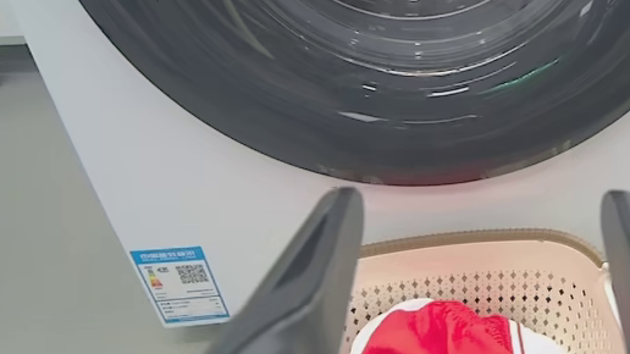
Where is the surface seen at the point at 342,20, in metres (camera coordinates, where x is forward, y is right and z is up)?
(0.491, 0.022, 0.125)

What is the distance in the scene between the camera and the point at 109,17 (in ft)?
1.486

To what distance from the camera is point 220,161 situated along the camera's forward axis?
0.555 metres

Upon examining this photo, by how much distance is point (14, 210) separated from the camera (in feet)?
3.145

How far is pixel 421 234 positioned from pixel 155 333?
328 mm

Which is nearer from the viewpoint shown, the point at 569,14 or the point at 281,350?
the point at 281,350

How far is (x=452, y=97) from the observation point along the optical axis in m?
0.458

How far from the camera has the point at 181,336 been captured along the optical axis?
2.347 feet

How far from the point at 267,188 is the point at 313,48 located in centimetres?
14.4

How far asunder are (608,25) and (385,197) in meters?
0.251

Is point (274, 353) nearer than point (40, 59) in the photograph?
Yes

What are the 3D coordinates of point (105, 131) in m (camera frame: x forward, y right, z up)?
(0.551, -0.162, 0.038)

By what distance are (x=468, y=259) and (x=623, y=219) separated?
492 millimetres

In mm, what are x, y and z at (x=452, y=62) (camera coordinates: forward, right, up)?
(478, 109, 92)

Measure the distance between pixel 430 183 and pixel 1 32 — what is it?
1.040m

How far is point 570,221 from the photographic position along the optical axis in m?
0.560

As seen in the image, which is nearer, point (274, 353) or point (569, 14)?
point (274, 353)

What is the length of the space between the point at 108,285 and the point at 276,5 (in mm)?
458

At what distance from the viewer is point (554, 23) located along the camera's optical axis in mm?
434

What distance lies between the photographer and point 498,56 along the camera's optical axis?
456 mm

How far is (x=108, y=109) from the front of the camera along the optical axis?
53.7 centimetres
